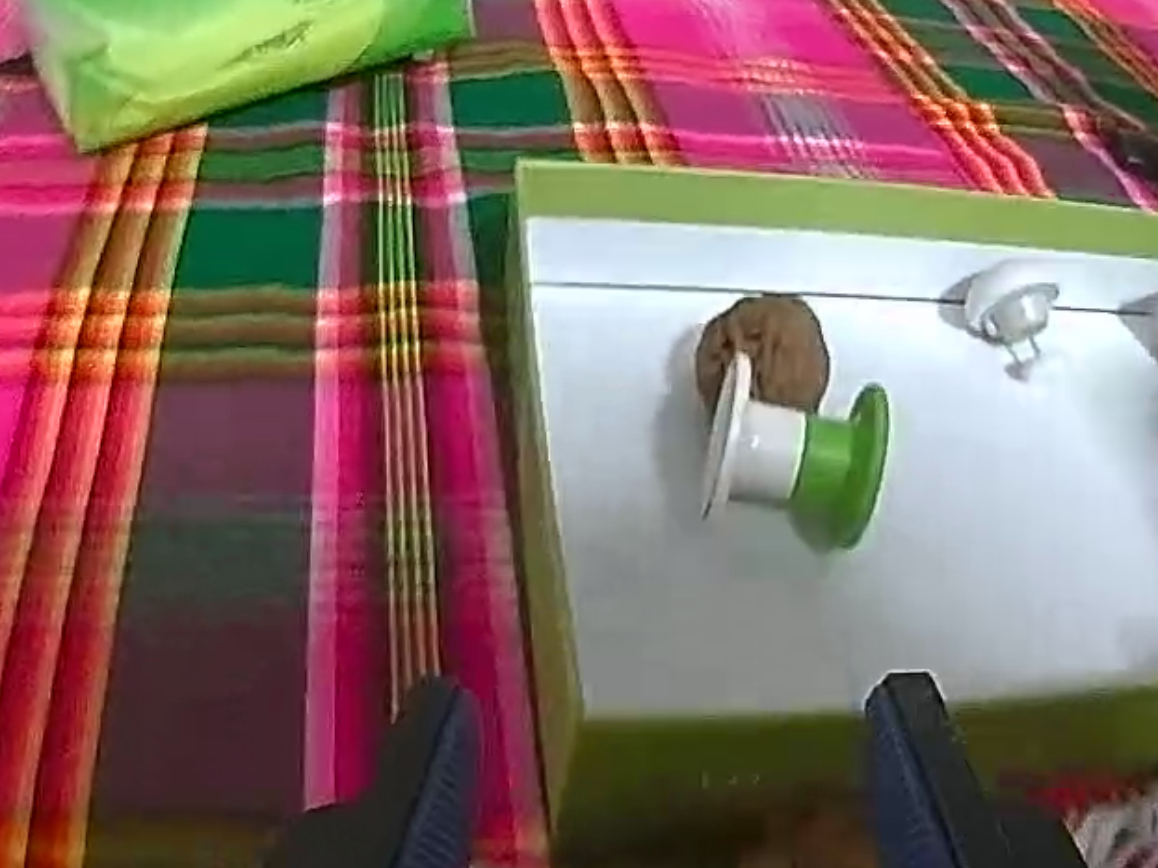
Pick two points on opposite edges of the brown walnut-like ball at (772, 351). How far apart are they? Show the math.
Actual size ≈ 2.7 cm
Endpoints: (697, 347), (827, 354)
Apparent size = √((827 − 697)² + (354 − 347)²) = 130 px
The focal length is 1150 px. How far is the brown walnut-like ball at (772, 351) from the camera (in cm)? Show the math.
Distance = focal length × actual size / apparent size = 1150 × 2.7 / 130 = 23.9 cm
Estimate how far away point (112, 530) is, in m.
0.20
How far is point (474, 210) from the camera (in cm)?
29.4
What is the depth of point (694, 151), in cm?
33.9
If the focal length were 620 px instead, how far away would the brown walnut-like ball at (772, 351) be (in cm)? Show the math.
Distance = focal length × actual size / apparent size = 620 × 2.7 / 130 = 12.9 cm
